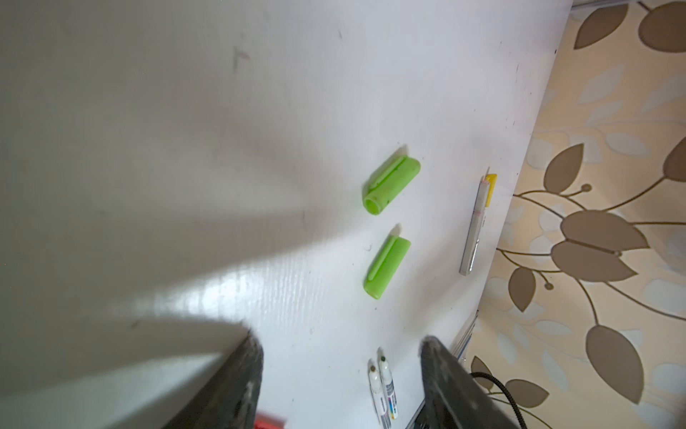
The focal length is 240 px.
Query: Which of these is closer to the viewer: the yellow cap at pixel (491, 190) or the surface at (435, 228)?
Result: the surface at (435, 228)
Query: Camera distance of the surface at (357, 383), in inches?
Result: 7.0 inches
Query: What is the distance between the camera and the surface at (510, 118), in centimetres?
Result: 32.3 centimetres
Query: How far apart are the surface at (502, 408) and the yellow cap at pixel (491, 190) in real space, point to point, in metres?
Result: 0.599 metres
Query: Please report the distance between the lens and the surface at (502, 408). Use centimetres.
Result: 59.4 centimetres
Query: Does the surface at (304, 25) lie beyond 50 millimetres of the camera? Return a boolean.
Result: true
